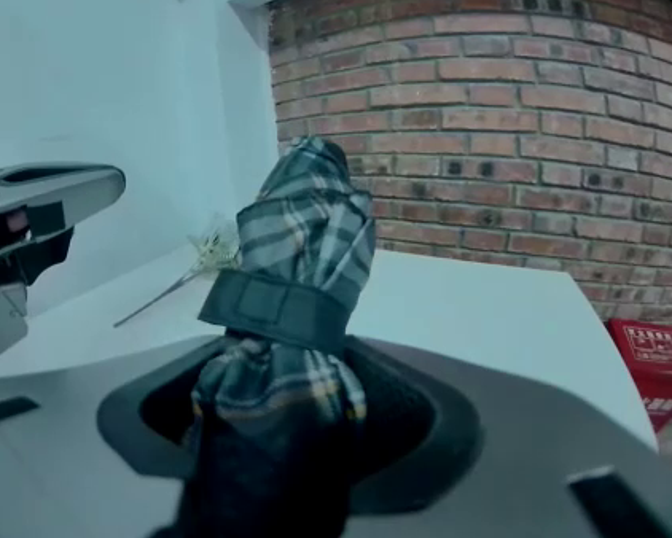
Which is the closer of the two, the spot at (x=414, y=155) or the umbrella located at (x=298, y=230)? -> the umbrella located at (x=298, y=230)
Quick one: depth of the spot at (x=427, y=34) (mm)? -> 416 mm
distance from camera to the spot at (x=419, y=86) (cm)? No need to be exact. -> 49 cm
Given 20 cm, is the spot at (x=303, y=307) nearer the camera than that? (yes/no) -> yes
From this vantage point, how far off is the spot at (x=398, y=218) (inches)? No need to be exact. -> 27 in
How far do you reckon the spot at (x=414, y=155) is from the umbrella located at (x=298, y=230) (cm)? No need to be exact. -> 60 cm
